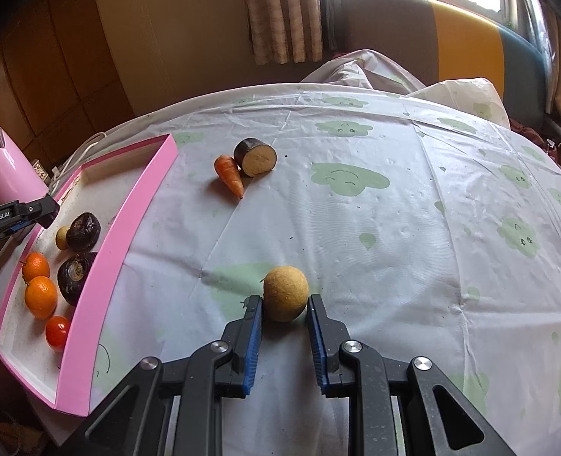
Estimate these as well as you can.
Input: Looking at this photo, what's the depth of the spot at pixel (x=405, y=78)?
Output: 20.3 inches
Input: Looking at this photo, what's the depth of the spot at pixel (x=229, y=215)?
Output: 7.1 inches
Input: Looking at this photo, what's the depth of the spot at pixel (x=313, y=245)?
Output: 5.9 inches
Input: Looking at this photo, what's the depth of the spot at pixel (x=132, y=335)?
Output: 4.6 inches
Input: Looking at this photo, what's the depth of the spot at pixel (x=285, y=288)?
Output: 4.3 inches
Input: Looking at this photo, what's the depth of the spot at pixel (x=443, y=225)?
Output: 5.7 inches
